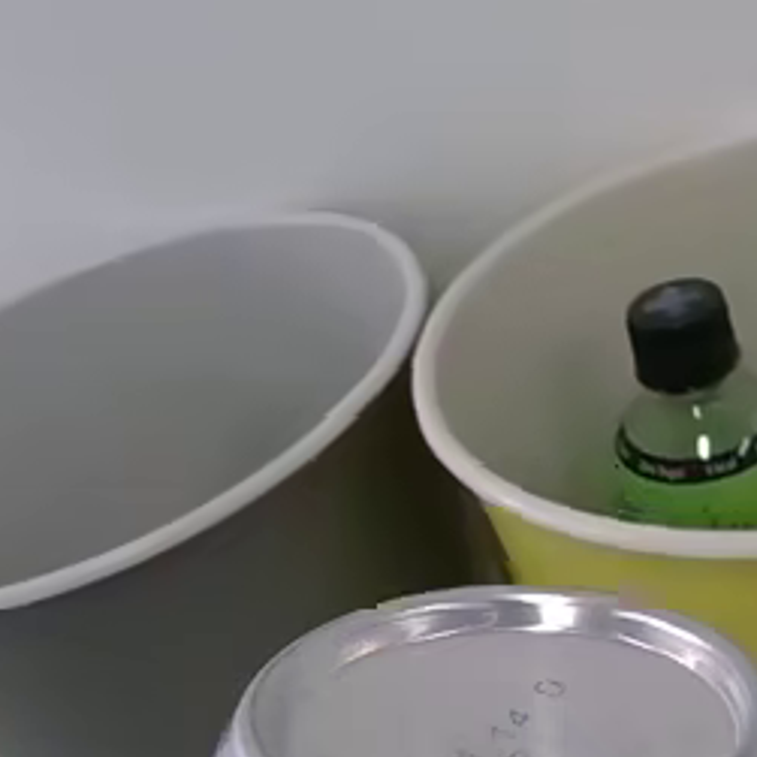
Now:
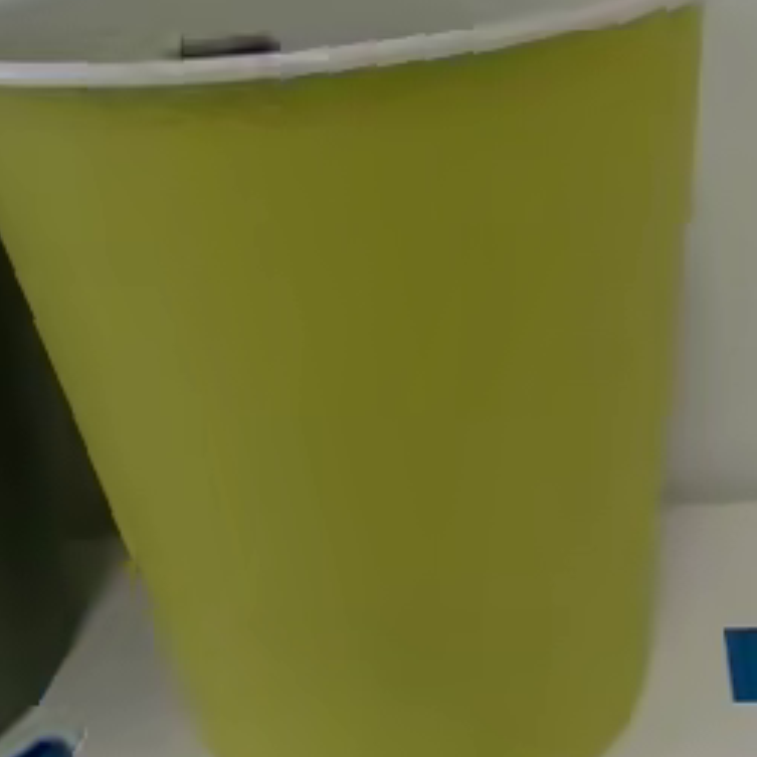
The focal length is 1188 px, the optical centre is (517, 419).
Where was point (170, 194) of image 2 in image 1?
[725, 619]
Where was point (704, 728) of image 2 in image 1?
out of view
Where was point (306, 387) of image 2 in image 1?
out of view
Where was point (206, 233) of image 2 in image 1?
out of view
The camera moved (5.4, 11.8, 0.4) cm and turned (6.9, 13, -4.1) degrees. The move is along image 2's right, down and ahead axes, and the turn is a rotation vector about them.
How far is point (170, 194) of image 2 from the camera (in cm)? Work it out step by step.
In image 1: (725, 619)
Lens distortion: small
Corrected for the turn = (725, 619) rotated by (-6.9, -13, 4.1) degrees = (435, 772)
Parallax in y = 772 - 194 = 578 px
Pixels from centre = 772 - 419 = 353 px
Depth = (focal length * move down - pixels from centre * move ahead) / parallax = (1188 * 11.8 - 353 * 0.4) / 578 = (14018.4 - 141.2) / 578 = 13877.2 / 578 = 24.0 cm
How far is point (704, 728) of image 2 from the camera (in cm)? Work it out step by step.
In image 1: out of view, so can't triangulate
Depth ≈ 38.2 cm
